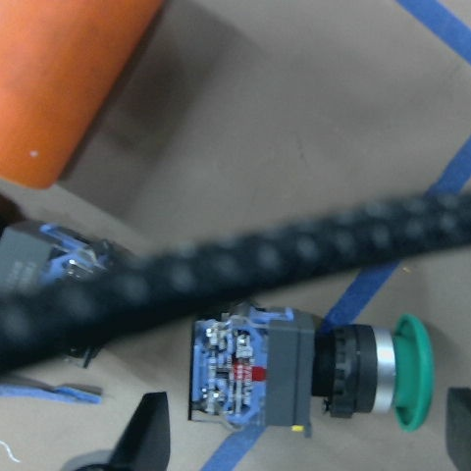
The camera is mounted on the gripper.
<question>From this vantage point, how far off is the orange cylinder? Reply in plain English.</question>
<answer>Roughly 12.5 centimetres from the viewpoint.</answer>
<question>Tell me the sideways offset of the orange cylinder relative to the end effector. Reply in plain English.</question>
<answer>For the orange cylinder: 7.6 centimetres to the left.</answer>
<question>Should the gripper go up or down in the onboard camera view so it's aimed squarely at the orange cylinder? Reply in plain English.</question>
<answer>Up, in its own frame.</answer>
